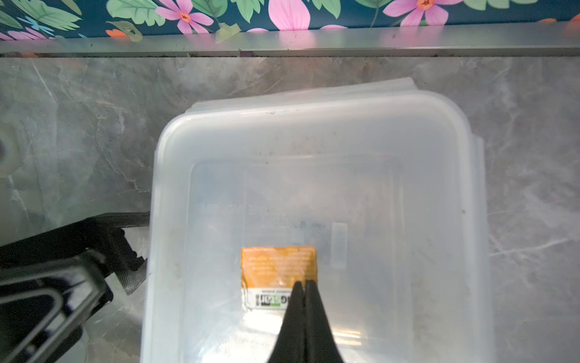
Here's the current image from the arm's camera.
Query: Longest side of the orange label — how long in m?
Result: roughly 0.035m
